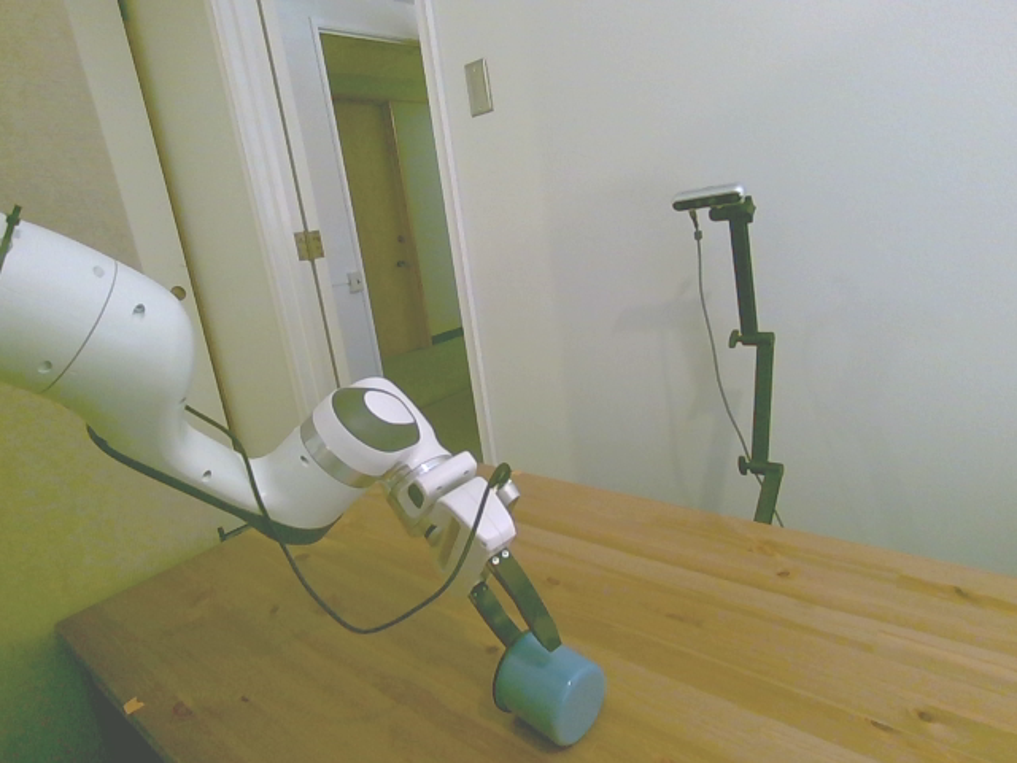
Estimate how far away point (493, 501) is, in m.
0.592
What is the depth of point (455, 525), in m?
0.624
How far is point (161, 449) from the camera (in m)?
0.506
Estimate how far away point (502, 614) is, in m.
0.671
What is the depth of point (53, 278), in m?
0.401
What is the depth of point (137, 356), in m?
0.438
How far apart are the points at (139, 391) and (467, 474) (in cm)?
29.7
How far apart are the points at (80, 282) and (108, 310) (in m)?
0.024
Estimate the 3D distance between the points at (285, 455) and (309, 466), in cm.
3.4
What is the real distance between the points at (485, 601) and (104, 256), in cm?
47.8
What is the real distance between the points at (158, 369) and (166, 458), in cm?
10.2
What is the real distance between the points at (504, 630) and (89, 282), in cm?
49.4
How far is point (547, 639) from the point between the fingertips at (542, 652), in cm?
4.8
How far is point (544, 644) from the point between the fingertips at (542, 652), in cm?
4.9
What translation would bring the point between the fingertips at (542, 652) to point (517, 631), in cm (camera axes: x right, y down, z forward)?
-2.5, -0.2, 4.5
